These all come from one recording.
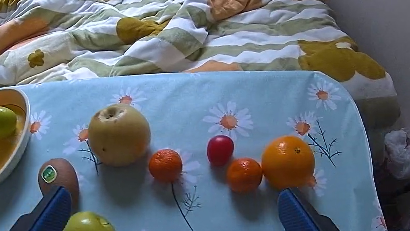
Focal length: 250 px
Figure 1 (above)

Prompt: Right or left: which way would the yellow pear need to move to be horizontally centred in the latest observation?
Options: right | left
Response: right

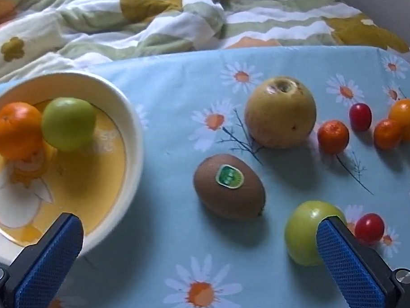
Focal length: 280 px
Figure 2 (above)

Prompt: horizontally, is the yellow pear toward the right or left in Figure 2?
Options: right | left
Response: right

